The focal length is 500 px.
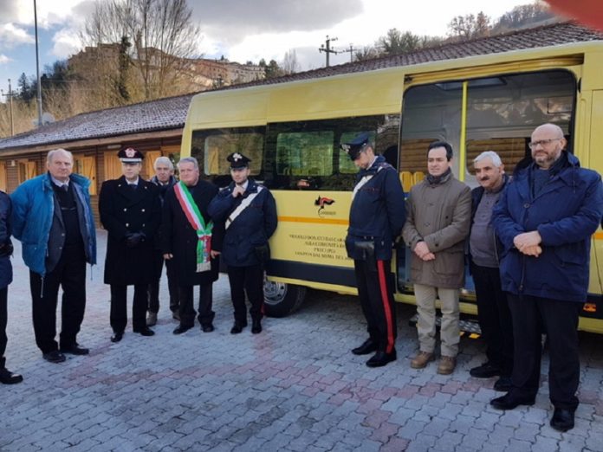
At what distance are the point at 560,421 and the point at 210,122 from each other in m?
4.81

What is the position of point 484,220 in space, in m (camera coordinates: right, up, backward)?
(1.40, 0.04, -3.83)

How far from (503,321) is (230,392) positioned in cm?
218

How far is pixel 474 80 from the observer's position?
16.1 ft

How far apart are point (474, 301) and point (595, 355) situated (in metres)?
1.14

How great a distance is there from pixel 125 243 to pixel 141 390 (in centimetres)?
163

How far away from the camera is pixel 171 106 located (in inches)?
736

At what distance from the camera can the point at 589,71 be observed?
375 centimetres

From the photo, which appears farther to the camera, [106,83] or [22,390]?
[106,83]

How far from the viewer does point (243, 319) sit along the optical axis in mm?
5398

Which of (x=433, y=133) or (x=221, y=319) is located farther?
(x=433, y=133)

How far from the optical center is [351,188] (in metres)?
5.00

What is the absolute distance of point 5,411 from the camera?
3.63m

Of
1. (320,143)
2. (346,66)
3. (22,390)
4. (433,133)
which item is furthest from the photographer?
(346,66)

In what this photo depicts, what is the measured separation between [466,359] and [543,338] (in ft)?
2.27

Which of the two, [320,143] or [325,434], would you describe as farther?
[320,143]

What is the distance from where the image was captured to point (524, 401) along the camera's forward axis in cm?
350

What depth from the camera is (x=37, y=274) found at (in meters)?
4.42

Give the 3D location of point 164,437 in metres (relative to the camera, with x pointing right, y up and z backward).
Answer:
(-0.88, -1.36, -3.23)

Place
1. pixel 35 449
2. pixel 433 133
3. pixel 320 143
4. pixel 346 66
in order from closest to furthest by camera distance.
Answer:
pixel 35 449 → pixel 320 143 → pixel 433 133 → pixel 346 66

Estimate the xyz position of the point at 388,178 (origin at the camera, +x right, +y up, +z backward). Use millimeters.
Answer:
(723, 392, -4180)

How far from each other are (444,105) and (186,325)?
4.42m

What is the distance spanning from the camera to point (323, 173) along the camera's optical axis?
17.1 ft
